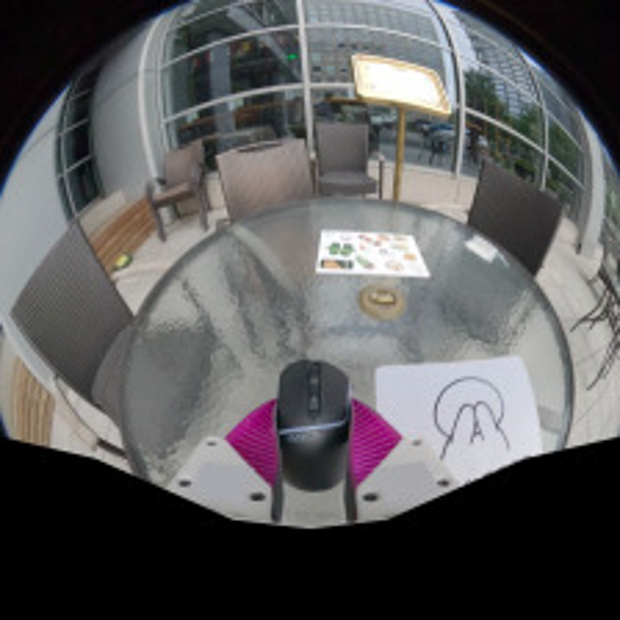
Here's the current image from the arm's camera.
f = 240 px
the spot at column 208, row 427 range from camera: 10 in
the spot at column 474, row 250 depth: 19 in
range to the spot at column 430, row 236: 20 in
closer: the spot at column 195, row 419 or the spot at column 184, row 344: the spot at column 195, row 419
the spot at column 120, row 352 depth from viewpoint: 30 in
